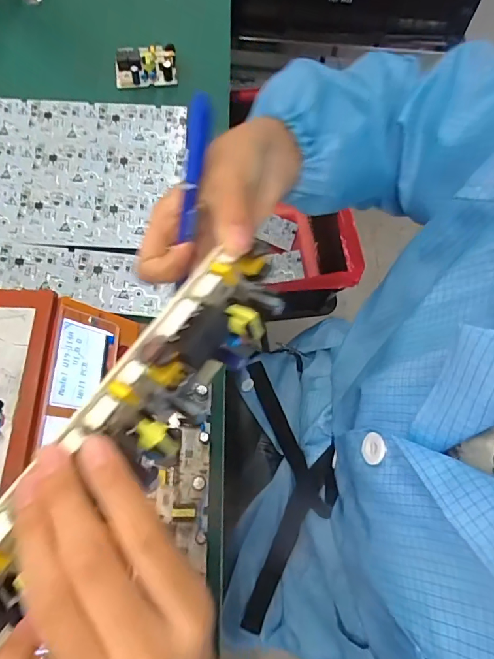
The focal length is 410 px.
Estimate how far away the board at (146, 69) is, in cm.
53.8
